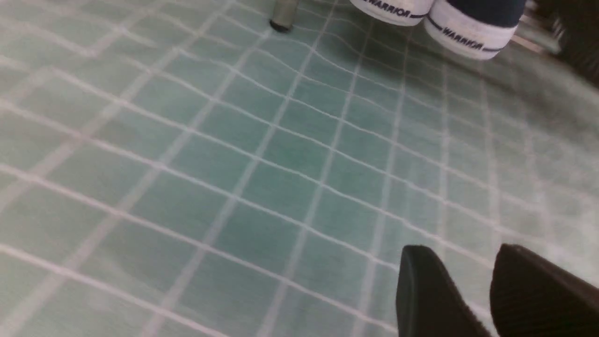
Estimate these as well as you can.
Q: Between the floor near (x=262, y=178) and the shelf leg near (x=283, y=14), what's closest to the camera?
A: floor
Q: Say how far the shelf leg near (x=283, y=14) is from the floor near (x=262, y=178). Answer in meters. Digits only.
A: 0.198
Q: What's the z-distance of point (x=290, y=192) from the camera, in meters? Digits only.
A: 0.268
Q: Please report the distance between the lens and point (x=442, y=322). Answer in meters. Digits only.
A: 0.083
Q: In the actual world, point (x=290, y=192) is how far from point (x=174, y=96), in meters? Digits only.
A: 0.106
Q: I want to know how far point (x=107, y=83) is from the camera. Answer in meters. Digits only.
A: 0.278
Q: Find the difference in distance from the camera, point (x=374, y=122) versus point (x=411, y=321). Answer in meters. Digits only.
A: 0.266
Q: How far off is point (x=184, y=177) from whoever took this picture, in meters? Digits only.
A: 0.246
